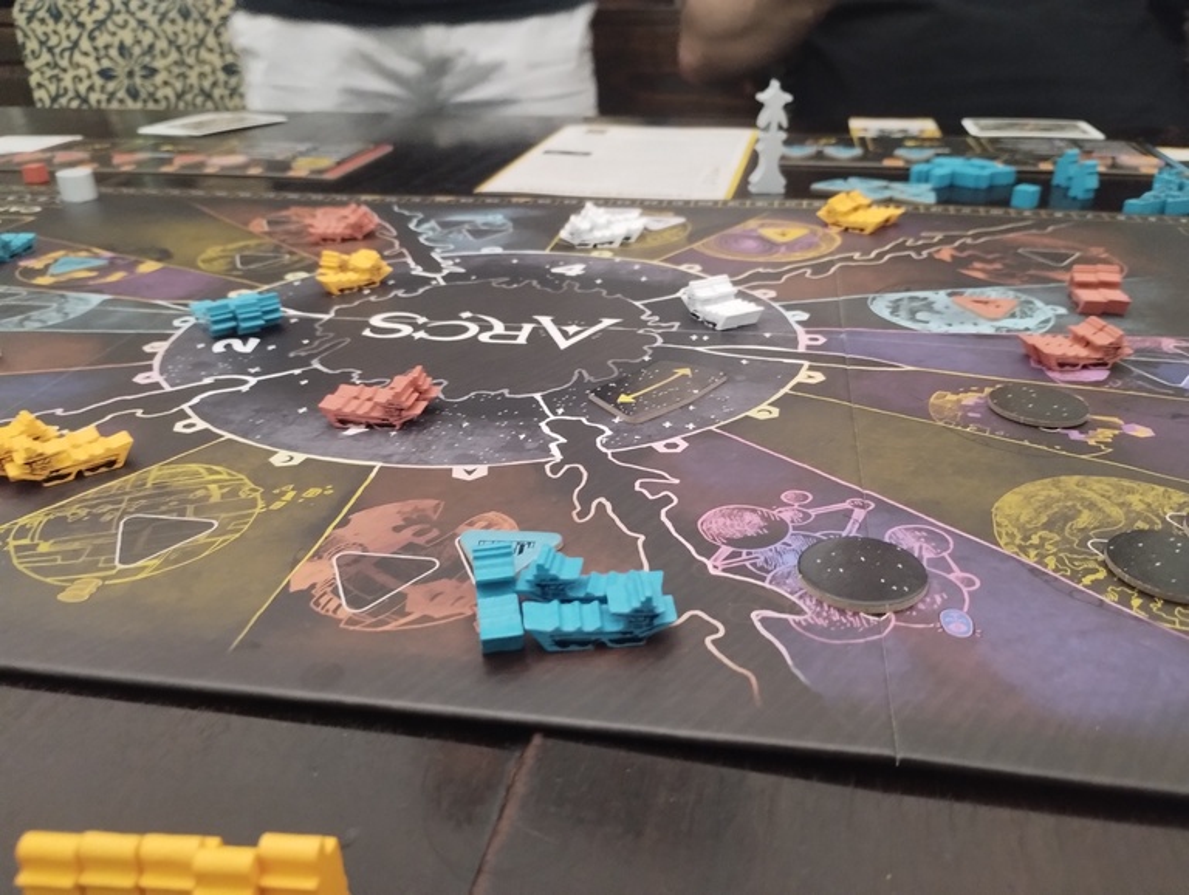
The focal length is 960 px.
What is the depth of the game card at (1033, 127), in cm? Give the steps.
Opposite edges: (963, 127), (1097, 129)
True size ≈ 9.7 cm
Size in pixels = √((1097 - 963)² + (129 - 127)²) = 134 px
Depth = focal length × true size / size in pixels = 960 × 9.7 / 134 = 69.5 cm
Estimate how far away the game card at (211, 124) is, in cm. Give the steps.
Opposite edges: (144, 135), (273, 114)
True size ≈ 10.7 cm
Size in pixels = √((273 - 144)² + (135 - 114)²) = 131 px
Depth = focal length × true size / size in pixels = 960 × 10.7 / 131 = 78.4 cm
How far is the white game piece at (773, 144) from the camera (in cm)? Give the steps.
Opposite edges: (774, 78), (766, 195)
True size ≈ 6.9 cm
Size in pixels = √((774 - 766)² + (195 - 78)²) = 117 px
Depth = focal length × true size / size in pixels = 960 × 6.9 / 117 = 56.6 cm
